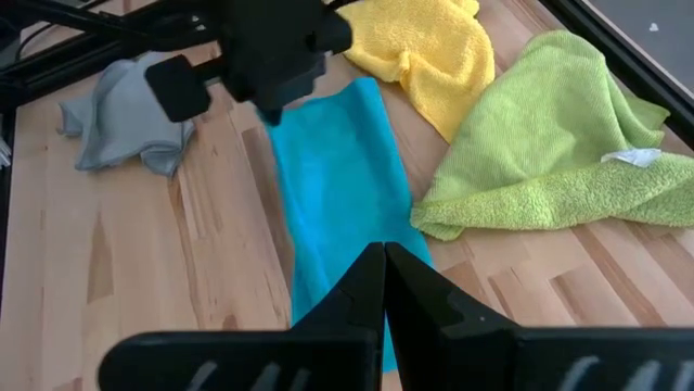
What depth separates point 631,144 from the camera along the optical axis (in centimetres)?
32.8

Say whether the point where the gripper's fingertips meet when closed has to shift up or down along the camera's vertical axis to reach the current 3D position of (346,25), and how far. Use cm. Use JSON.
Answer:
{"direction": "up", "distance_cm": 15.7}

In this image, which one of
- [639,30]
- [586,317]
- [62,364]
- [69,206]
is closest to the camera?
[586,317]

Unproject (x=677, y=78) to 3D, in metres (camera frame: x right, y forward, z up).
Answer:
(0.325, 0.351, 0.120)

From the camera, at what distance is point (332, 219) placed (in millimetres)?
361

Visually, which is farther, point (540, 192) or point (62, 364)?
point (62, 364)

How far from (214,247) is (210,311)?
2.60 inches

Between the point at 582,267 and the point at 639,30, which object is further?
the point at 639,30

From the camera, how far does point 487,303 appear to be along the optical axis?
30.9cm

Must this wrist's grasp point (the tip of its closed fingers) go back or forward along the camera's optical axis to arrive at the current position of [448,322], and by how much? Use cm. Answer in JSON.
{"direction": "back", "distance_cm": 4.9}

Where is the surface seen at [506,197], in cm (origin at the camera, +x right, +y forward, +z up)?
(13.8, 31.8, 0.0)

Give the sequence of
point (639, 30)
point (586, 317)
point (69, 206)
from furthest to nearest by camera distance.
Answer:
point (69, 206), point (639, 30), point (586, 317)

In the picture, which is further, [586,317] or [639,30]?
[639,30]

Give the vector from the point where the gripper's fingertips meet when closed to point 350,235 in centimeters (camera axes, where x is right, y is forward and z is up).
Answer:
(-1.5, 24.2, -1.9)

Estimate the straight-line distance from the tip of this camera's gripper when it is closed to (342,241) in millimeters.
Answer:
243

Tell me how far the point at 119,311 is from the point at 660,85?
601 mm

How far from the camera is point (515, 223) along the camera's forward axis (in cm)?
31.6

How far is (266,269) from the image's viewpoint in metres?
0.354

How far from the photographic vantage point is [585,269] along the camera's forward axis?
12.03 inches

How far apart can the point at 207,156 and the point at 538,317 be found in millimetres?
388

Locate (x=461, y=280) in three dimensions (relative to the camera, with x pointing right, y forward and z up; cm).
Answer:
(9.7, 32.0, -7.6)

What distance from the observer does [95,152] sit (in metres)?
0.436

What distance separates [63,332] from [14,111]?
0.368 m

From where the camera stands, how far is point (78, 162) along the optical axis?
16.83 inches

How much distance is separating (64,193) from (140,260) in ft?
0.522

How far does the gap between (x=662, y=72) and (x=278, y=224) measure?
426mm

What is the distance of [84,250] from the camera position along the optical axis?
15.69 inches
